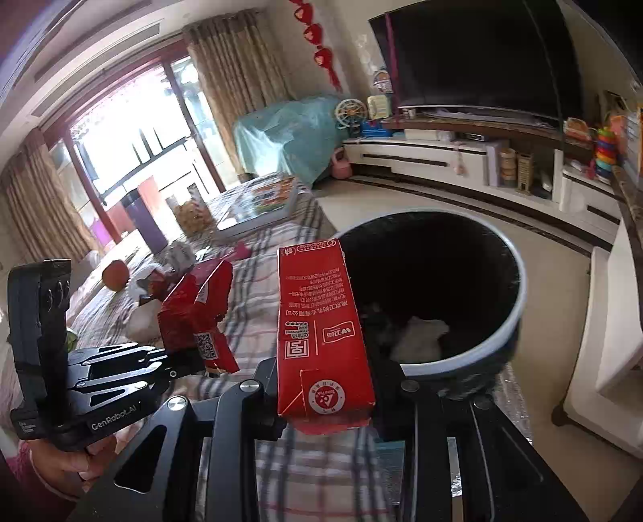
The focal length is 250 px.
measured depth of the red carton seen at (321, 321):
92 mm
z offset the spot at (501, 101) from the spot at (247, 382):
687 mm
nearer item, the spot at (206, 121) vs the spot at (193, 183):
the spot at (193, 183)
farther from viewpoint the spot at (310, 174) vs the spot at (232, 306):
the spot at (310, 174)
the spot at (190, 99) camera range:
2002 mm
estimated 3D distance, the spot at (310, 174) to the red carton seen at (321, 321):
1868 mm
